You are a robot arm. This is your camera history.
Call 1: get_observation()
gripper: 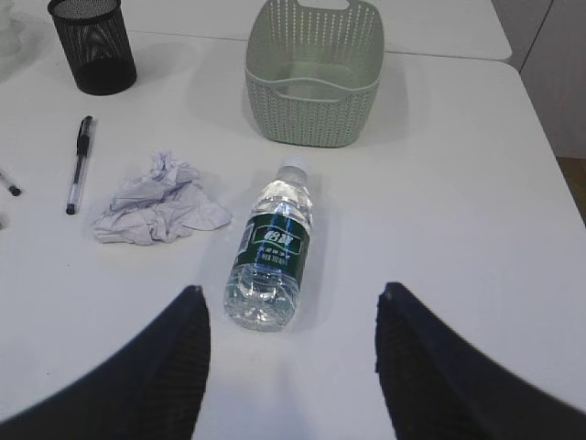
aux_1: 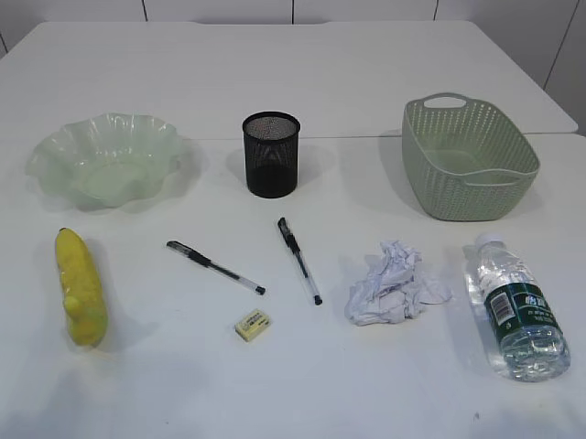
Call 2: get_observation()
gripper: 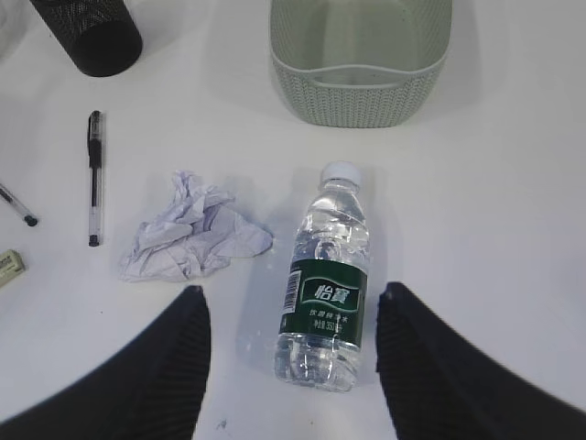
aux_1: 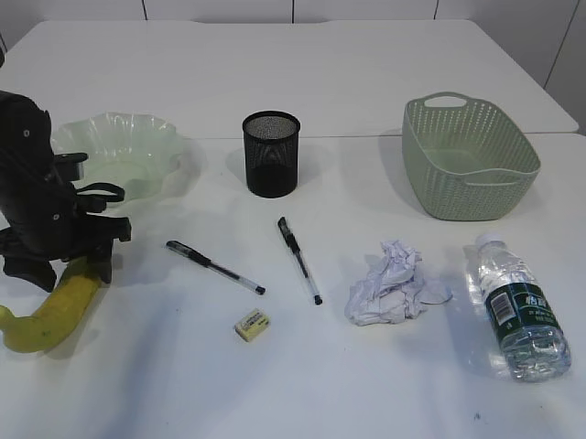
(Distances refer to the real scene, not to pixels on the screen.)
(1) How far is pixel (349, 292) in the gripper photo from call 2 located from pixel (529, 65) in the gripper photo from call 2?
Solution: ~31.3 cm
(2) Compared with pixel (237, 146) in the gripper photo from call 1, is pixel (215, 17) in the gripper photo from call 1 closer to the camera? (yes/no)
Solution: No
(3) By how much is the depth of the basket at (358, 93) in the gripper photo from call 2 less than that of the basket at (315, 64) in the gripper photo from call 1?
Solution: 27.4 cm
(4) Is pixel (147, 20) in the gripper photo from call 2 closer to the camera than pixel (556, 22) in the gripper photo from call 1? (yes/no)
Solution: Yes
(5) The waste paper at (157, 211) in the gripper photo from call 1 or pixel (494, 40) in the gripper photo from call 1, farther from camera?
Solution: Pixel (494, 40) in the gripper photo from call 1
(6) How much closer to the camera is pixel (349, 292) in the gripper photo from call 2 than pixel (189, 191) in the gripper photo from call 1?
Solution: 13.4 cm
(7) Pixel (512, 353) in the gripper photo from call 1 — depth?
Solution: ~37.6 cm
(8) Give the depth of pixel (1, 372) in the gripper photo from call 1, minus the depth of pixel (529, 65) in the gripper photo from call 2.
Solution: -10.0 cm
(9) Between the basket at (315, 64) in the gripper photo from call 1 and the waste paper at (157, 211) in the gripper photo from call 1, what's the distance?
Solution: ~34.2 cm
